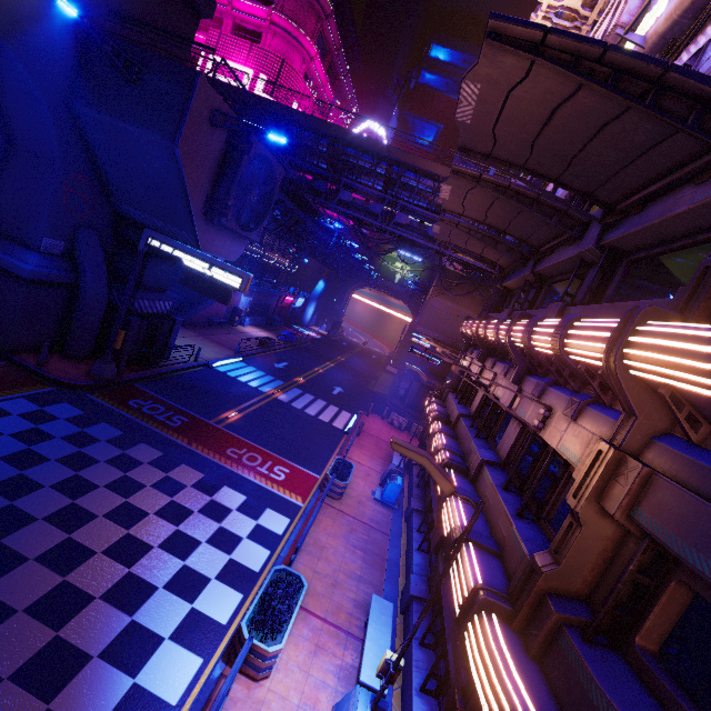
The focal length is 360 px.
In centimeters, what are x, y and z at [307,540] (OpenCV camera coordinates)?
(-164, 629, 1209)

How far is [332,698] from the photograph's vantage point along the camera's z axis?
7.80m

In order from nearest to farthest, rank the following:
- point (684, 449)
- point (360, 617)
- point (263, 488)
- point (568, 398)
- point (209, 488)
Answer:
1. point (684, 449)
2. point (568, 398)
3. point (360, 617)
4. point (209, 488)
5. point (263, 488)

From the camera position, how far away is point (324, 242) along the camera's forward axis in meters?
39.8

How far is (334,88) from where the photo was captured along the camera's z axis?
50.9 m

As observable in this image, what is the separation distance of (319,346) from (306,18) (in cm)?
3747

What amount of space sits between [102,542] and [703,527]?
11955mm

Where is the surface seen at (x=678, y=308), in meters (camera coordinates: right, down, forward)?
(4.26, -0.62, 4.70)

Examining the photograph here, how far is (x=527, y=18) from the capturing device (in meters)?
56.9

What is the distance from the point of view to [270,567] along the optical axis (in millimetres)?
10664

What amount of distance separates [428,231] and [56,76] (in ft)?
73.6

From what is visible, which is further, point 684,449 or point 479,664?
point 479,664

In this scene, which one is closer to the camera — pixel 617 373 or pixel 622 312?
pixel 617 373

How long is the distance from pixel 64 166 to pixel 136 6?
7.24m

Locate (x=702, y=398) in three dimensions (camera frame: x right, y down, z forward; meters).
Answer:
(3.70, 0.46, 3.79)

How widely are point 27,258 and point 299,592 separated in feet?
55.8

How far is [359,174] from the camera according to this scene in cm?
2870

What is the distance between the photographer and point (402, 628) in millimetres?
10297

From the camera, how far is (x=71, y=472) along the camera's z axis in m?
10.9

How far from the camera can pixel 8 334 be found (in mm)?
15273

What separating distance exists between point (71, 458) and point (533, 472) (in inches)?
540

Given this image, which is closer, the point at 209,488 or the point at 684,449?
the point at 684,449

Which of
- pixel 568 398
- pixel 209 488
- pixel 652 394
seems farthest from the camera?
pixel 209 488
